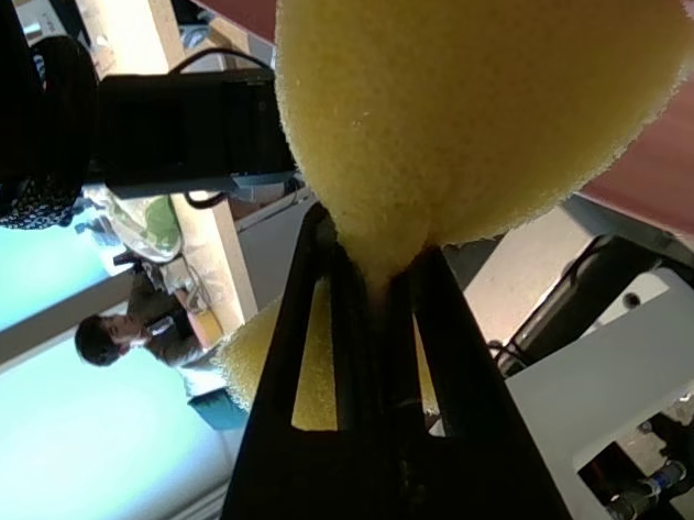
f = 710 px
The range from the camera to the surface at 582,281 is 48.5 cm.
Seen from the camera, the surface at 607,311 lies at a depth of 47.6 cm.
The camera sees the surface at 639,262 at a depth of 46.8 cm.
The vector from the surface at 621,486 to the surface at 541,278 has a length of 14.7 cm.
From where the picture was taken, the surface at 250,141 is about 47.6 cm away.
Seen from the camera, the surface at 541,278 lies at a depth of 51.2 cm.
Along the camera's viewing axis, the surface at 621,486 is 48.5 cm out.
